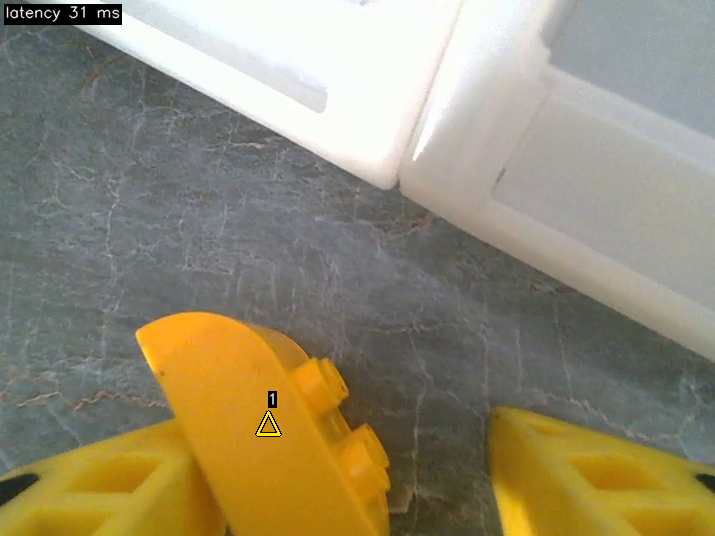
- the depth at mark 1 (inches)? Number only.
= 2.6
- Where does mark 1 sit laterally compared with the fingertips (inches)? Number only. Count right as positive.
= -0.6
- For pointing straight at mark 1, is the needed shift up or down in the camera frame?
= up
